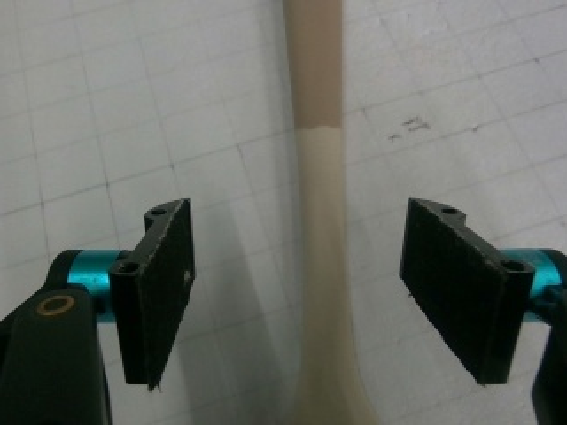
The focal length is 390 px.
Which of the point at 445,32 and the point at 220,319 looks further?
the point at 445,32

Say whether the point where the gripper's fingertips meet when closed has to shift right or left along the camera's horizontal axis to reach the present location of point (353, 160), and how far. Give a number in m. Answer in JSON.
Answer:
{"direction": "right", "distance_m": 0.023}

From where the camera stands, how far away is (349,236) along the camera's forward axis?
12.7 centimetres

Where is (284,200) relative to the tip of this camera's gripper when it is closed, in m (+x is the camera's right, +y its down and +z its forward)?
(-0.001, -0.012, 0.018)

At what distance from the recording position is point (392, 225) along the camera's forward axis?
0.128 m

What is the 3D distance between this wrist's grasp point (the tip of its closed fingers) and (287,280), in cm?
1.6

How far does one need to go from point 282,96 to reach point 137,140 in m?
0.056

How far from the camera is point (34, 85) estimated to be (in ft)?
0.475

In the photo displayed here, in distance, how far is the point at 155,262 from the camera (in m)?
0.073

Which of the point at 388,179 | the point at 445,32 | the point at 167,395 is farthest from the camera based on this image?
the point at 445,32

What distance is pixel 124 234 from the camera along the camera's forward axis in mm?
126

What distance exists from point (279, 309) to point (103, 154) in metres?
0.083

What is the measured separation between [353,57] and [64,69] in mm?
114

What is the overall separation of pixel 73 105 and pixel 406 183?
0.414ft

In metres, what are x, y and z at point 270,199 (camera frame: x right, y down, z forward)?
(-0.005, -0.004, 0.131)

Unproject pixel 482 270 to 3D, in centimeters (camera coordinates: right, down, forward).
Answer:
(3.5, 1.0, 6.9)

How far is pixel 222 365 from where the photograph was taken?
4.50 inches

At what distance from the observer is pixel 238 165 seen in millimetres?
134

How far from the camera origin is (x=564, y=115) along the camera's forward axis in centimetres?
14.2

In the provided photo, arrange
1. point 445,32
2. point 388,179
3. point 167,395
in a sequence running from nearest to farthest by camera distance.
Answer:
point 167,395 < point 388,179 < point 445,32

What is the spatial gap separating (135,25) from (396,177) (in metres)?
0.120

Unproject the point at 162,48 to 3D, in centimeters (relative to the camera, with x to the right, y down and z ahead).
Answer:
(-4.8, -6.5, 15.0)

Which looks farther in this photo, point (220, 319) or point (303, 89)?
point (303, 89)

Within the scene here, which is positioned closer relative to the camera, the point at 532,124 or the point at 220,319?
the point at 220,319

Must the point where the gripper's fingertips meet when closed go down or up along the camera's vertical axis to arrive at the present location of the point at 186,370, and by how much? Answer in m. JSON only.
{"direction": "down", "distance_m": 0.039}

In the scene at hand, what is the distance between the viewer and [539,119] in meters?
0.142

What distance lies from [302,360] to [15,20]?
17.8cm
